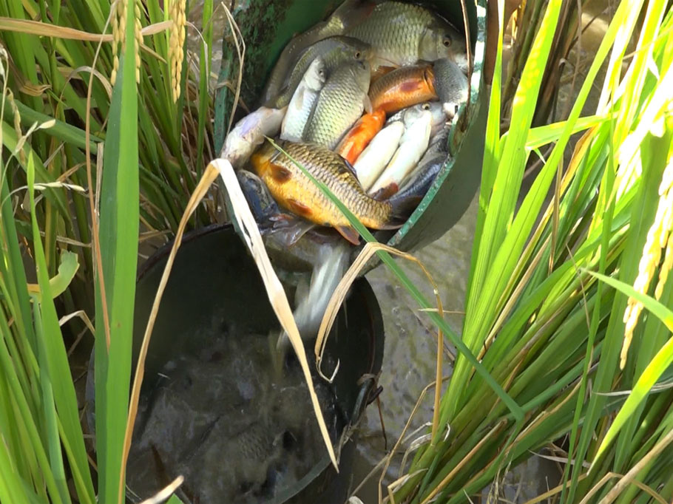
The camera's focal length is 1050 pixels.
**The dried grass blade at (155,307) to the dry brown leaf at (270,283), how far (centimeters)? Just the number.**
10.9

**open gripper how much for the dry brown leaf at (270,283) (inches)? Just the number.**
0.5

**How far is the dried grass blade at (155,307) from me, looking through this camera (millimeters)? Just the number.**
908

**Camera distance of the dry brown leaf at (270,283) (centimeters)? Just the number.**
87.5

